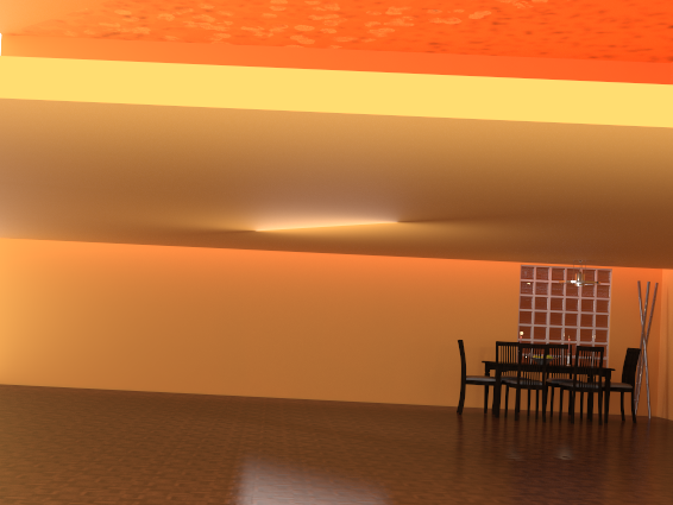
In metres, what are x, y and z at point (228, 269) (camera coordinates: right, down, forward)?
(-1.28, 0.20, 12.50)

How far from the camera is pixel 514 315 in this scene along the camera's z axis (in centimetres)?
1266

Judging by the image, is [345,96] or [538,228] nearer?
[345,96]

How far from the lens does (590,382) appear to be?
435 inches

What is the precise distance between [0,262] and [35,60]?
8.72 m

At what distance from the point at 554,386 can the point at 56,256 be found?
19.5 feet

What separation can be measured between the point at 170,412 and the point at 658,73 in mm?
7239

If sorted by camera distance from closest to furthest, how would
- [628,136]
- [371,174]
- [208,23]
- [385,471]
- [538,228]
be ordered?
[628,136] < [371,174] < [385,471] < [538,228] < [208,23]

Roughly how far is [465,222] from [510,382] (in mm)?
3506

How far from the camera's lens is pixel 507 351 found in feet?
41.4

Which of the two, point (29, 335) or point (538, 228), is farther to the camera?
point (29, 335)

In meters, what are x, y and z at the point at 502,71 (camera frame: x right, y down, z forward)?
(1.96, -2.14, 12.86)

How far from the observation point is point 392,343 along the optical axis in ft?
41.2

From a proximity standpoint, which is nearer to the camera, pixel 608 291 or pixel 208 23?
pixel 208 23

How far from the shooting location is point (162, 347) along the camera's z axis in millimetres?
12387

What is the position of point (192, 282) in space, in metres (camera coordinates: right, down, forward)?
(-1.72, 0.35, 12.46)

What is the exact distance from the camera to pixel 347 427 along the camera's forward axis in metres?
9.22

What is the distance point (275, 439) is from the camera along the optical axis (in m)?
7.94

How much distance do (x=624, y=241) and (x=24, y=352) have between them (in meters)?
7.00

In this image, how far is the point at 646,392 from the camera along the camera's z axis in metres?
12.7

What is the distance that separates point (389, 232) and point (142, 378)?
4501 millimetres

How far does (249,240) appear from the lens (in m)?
10.8

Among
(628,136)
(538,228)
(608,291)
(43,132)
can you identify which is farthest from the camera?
(608,291)
